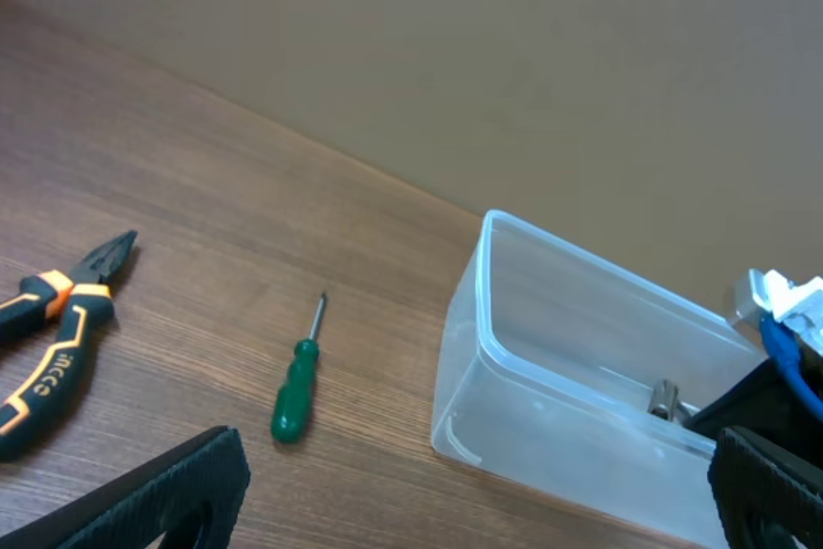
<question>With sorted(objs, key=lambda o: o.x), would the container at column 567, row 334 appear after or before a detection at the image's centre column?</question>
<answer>After</answer>
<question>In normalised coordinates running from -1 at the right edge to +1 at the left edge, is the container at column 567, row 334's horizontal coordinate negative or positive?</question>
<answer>Negative</answer>
